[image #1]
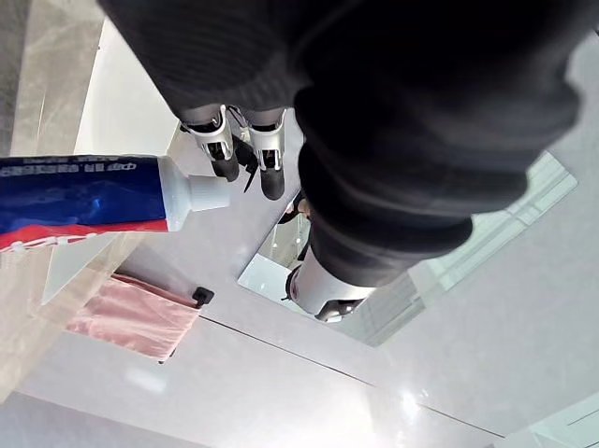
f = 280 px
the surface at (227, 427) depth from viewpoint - 139 cm
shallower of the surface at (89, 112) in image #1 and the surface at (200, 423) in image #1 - The surface at (89, 112) in image #1
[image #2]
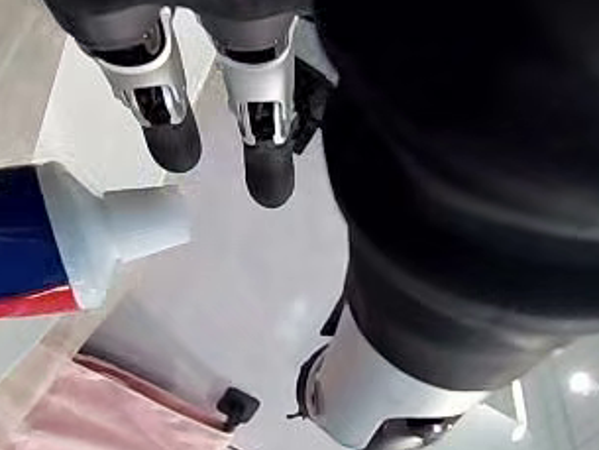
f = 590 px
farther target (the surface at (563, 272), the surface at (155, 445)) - The surface at (155, 445)
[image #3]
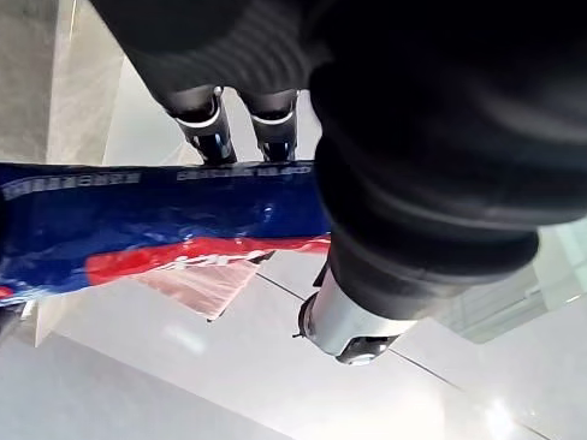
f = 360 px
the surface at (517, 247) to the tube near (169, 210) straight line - 13 cm
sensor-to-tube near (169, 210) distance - 15 cm
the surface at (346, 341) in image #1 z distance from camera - 106 cm
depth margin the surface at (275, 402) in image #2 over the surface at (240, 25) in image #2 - 78 cm
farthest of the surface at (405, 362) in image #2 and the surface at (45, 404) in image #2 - The surface at (45, 404) in image #2
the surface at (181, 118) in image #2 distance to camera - 17 cm
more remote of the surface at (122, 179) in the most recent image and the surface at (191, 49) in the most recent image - The surface at (122, 179) in the most recent image
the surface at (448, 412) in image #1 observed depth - 141 cm
